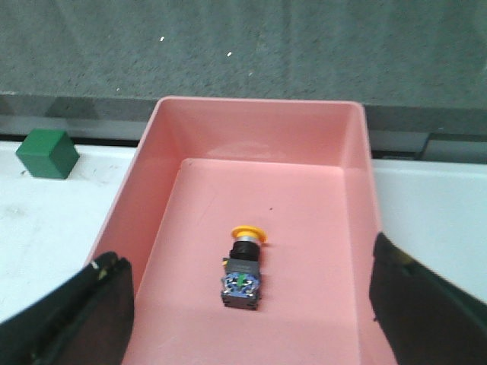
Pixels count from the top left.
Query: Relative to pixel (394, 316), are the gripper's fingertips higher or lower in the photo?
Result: higher
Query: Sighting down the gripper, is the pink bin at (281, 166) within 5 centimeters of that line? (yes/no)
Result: no
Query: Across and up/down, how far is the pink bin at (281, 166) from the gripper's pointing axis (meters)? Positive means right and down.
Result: [0.049, 0.097]
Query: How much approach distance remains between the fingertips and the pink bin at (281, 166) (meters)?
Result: 0.376
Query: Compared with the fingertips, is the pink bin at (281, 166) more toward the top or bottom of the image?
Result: top
